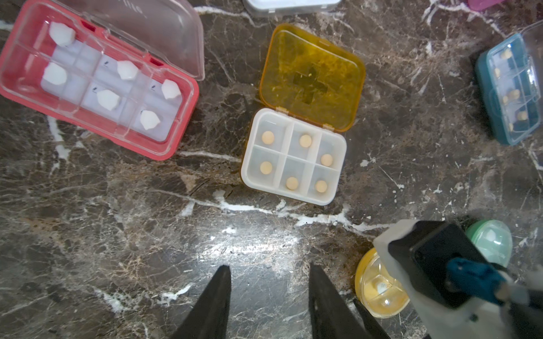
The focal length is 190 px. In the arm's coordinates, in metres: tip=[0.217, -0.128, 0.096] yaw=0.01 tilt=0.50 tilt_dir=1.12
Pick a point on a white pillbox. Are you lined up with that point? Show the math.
White pillbox: at (293, 156)
Where the gripper would land: (246, 223)
Offset right in the picture ≈ 0.047 m
Offset up in the picture ≈ 0.061 m
Picture right, in the arm's axes = (cos(yaw), sin(yaw)) = (cos(0.01), sin(0.01)) = (1.000, 0.010)
Picture up, in the arm's axes = (-sin(yaw), cos(yaw)) = (-0.010, 1.000)
Move = offset right × picture right + offset up × picture up = 0.047 × (1.000, 0.010) + 0.061 × (-0.010, 1.000) = (0.046, 0.061) m
Goal = tip + move = (0.217, -0.128) + (0.046, 0.061) = (0.263, -0.067) m
Distance to move = √(0.046² + 0.061²) = 0.076 m
Lined up (within 0.02 m)? 0.076 ≥ 0.02, so no
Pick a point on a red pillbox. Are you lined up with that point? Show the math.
Red pillbox: at (97, 82)
Where the gripper would land: (246, 223)
Offset right in the picture ≈ -0.113 m
Offset up in the picture ≈ 0.110 m
Picture right, in the arm's axes = (cos(yaw), sin(yaw)) = (cos(0.01), sin(0.01)) = (1.000, 0.010)
Picture up, in the arm's axes = (-sin(yaw), cos(yaw)) = (-0.010, 1.000)
Move = offset right × picture right + offset up × picture up = -0.113 × (1.000, 0.010) + 0.110 × (-0.010, 1.000) = (-0.114, 0.109) m
Goal = tip + move = (0.217, -0.128) + (-0.114, 0.109) = (0.103, -0.019) m
Distance to move = √((-0.114)² + 0.109²) = 0.158 m
Lined up (within 0.02 m)? 0.158 ≥ 0.02, so no
